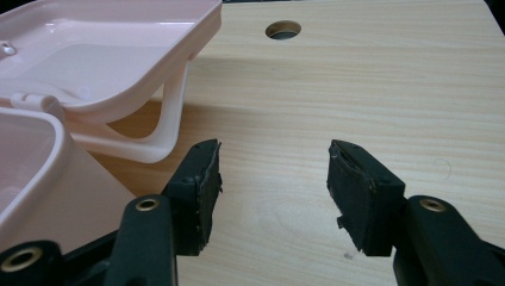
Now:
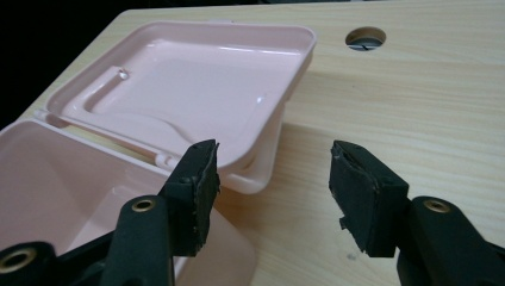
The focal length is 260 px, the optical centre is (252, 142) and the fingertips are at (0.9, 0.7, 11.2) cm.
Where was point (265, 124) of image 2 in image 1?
[150, 69]
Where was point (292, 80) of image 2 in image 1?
[189, 34]
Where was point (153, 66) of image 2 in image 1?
[51, 45]
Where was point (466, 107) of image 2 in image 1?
[370, 80]
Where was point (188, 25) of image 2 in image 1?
[92, 1]
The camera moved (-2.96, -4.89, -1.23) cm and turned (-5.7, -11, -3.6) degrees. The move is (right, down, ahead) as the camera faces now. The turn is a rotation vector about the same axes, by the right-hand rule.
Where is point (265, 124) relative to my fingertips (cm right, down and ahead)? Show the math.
Match in image 1: (150, 69)
Lens distortion: small
Without the rotation = (150, 69) rotated by (5.7, 11, 3.6) degrees = (207, 40)
Parallax in y = 40 − 124 = -84 px
Pixels from centre = 40 − 142 = -102 px
Depth = (focal length × move down − pixels from centre × move ahead) ÷ parallax = (260 × (-4.89) − (-102) × (-1.23)) ÷ (-84) = (-1271.4 − 125.46) ÷ (-84) = -1396.86 ÷ (-84) = 16.6 cm
Right of the camera = (x − centre x) × depth ÷ focal length = (265 − 252) × 16.6 ÷ 260 = 0.8 cm
Down from the camera = (y − centre y) × depth ÷ focal length = (124 − 142) × 16.6 ÷ 260 = -1.1 cm
From the fingertips = (right, down, depth) − fingertips = (0.8, -1.1, 16.6) − (0.9, 0.7, 11.2) = (-0.1, -1.8, 5.4) cm
Would the fingertips close on that exact spot? no
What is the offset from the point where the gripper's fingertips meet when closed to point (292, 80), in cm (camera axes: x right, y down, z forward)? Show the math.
Match in image 1: (189, 34)
Lens distortion: small
Without the rotation = (189, 34) rotated by (5.7, 11, 3.6) degrees = (246, 3)
Parallax in y = 3 − 80 = -77 px
Pixels from centre = 3 − 142 = -139 px
Depth = (focal length × move down − pixels from centre × move ahead) ÷ parallax = (260 × (-4.89) − (-139) × (-1.23)) ÷ (-77) = (-1271.4 − 170.97) ÷ (-77) = -1442.37 ÷ (-77) = 18.7 cm
Right of the camera = (x − centre x) × depth ÷ focal length = (292 − 252) × 18.7 ÷ 260 = 2.9 cm
Down from the camera = (y − centre y) × depth ÷ focal length = (80 − 142) × 18.7 ÷ 260 = -4.5 cm
From the fingertips = (right, down, depth) − fingertips = (2.9, -4.5, 18.7) − (0.9, 0.7, 11.2) = (2.0, -5.2, 7.5) cm
Would the fingertips close on that exact spot? no
